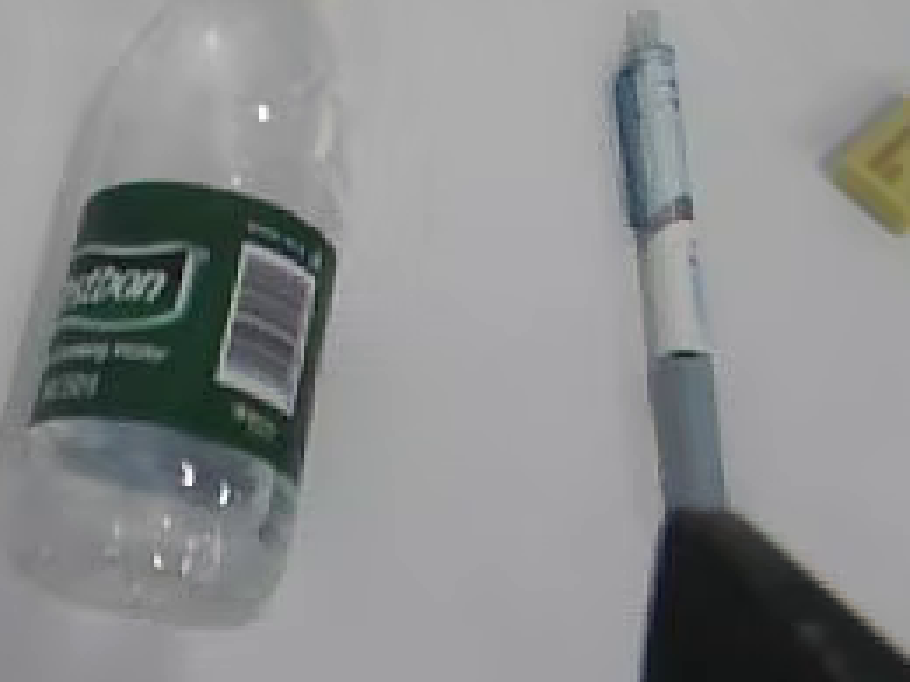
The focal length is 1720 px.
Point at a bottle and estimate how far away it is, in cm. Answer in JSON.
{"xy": [148, 480], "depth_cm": 33.5}
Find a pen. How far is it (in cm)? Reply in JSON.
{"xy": [645, 92], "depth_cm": 41.9}
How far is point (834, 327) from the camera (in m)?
0.398
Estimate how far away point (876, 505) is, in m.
0.378
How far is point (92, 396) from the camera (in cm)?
33.9
